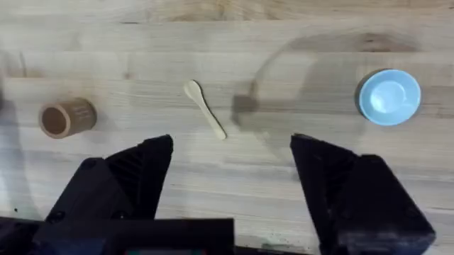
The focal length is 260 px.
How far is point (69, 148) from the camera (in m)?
0.480
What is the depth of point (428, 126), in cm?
37.6
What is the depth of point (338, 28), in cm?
37.0
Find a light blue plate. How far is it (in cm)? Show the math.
Pixel: (388, 97)
Edges: (388, 69), (388, 125)
Size in the image = 125 − 69 = 56 px
Real size ≈ 8.1 cm
Distance from the camera = focal length × real size / size in the image = 260 × 8.1 / 56 = 37.6 cm
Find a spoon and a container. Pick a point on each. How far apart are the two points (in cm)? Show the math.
Spoon: pixel (204, 108), depth ≈ 41.9 cm
Container: pixel (66, 117), depth ≈ 40.4 cm
Offset across the image ≈ 21.5 cm
Depth offset = 41.9 − 40.4 = 1.5 cm
Total distance = √(offset across the image² + depth offset²) = √(21.5² + 1.5²) = 21.6 cm
